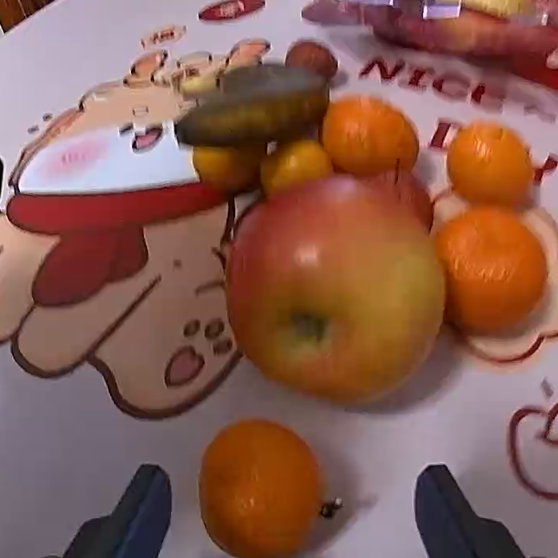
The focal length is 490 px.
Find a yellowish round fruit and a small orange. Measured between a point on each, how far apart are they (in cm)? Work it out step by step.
Yellowish round fruit: at (292, 165), depth ≈ 19.0 cm
Small orange: at (492, 259), depth ≈ 15.1 cm
Difference across the image ≈ 8.0 cm
Depth difference = 19.0 − 15.1 = 3.9 cm
Total distance = √(difference across the image² + depth difference²) = √(8.0² + 3.9²) = 8.9 cm
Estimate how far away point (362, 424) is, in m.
0.164
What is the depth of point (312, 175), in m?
0.191
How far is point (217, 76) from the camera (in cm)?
25.7
